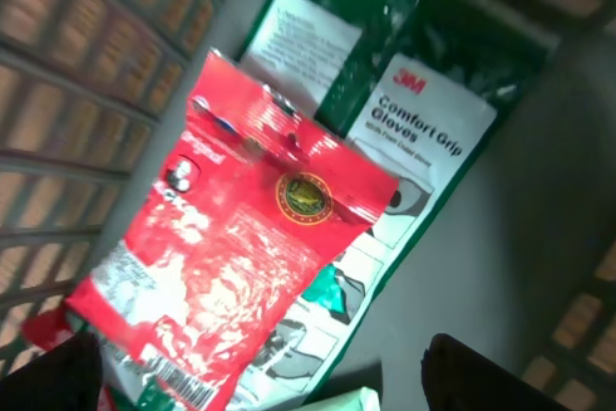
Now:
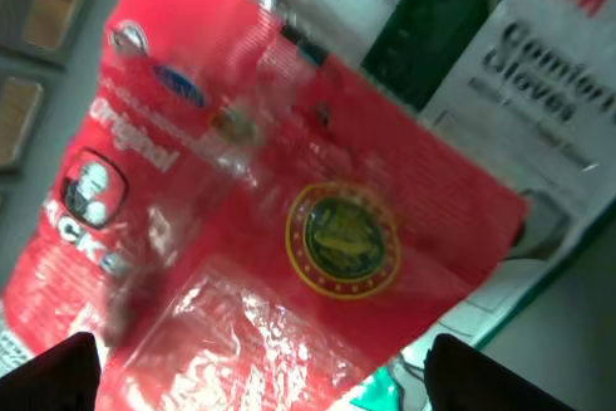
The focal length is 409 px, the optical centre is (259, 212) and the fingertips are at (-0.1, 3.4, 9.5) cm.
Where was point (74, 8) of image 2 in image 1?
[166, 95]
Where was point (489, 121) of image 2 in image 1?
[377, 142]
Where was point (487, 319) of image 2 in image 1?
[391, 253]
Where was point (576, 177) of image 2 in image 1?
[426, 171]
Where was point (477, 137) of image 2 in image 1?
[373, 150]
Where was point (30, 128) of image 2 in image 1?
[141, 150]
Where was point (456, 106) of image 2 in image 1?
[360, 135]
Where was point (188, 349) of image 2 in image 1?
[227, 253]
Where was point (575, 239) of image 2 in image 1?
[431, 205]
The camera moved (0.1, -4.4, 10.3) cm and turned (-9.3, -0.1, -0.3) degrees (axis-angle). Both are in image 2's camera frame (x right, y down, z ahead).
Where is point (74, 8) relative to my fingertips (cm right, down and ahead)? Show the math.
In image 1: (166, 95)
Lens distortion: small
Without the rotation = (166, 95) rotated by (9.3, 0.1, 0.3) degrees = (162, 19)
Shift in x = 162 - 74 = 88 px
Pixels from centre = 162 - 259 = -97 px
Depth = (focal length * move right - pixels from centre * move ahead) / shift = (409 * 0.1 - (-97) * 10.3) / 88 = (40.9 - (-999.1)) / 88 = 1040 / 88 = 11.8 cm
Right of the camera = (x - centre x) * depth / focal length = (74 - 259) * 11.8 / 409 = -5.3 cm
Down from the camera = (y - centre y) * depth / focal length = (8 - 212) * 11.8 / 409 = -5.9 cm
Offset = (right, down, depth) - fingertips = (-5.3, -5.9, 11.8) - (-0.1, 3.4, 9.5) = (-5.2, -9.3, 2.3) cm
Between the fingers? no
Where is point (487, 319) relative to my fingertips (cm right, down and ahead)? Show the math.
In image 1: (391, 253)
Lens distortion: small
Without the rotation = (391, 253) rotated by (9.3, 0.1, 0.3) degrees = (391, 187)
Shift in y = 187 - 319 = -132 px
Pixels from centre = 187 - 212 = -25 px
Depth = (focal length * move down - pixels from centre * move ahead) / shift = (409 * (-4.4) - (-25) * 10.3) / (-132) = (-1799.6 - (-257.5)) / (-132) = -1542.1 / (-132) = 11.7 cm
Right of the camera = (x - centre x) * depth / focal length = (487 - 259) * 11.7 / 409 = 6.5 cm
Down from the camera = (y - centre y) * depth / focal length = (319 - 212) * 11.7 / 409 = 3.1 cm
Offset = (right, down, depth) - fingertips = (6.5, 3.1, 11.7) - (-0.1, 3.4, 9.5) = (6.6, -0.3, 2.2) cm
Between the fingers? no
